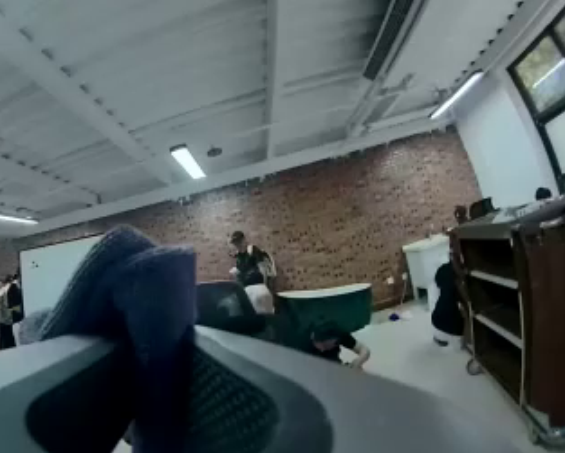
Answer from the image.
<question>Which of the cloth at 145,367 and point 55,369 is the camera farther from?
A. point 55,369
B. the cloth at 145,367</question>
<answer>B. the cloth at 145,367</answer>
